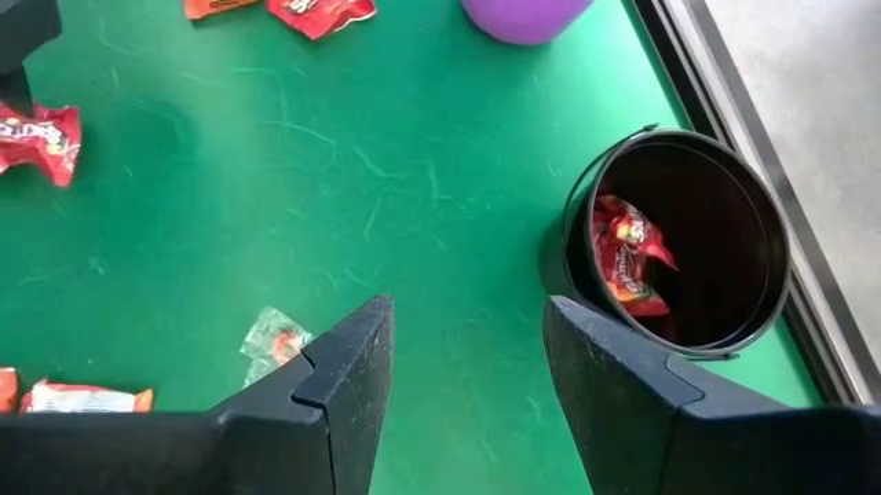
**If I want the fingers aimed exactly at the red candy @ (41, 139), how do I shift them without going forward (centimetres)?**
left: 28.5, then up: 1.6

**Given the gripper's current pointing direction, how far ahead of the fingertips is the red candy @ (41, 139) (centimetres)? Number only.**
21.6

